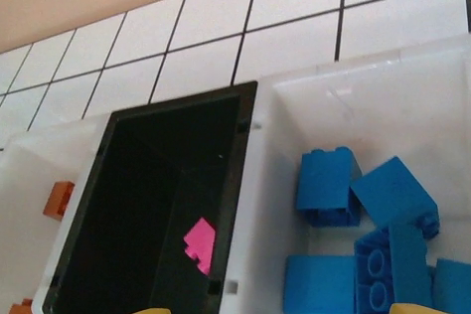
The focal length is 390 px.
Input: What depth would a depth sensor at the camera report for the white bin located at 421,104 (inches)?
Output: 8.3 inches
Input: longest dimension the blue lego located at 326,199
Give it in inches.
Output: 1.9 inches
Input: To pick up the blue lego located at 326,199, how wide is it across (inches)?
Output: 1.2 inches
